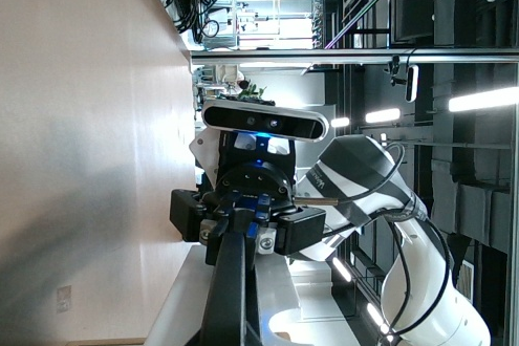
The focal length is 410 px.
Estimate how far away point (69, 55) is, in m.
0.408
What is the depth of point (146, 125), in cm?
73.0
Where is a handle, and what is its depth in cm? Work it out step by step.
Pixel: (229, 285)
Edge pixels: (206, 301), (245, 303)
Apparent span = sqrt((245 - 206)^2 + (303 - 301)^2) = 39 px
Real span: about 1.4 cm
Distance from the camera = focal length * real span / apparent span = 410 * 1.4 / 39 = 14.7 cm
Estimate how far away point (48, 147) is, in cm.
36.0
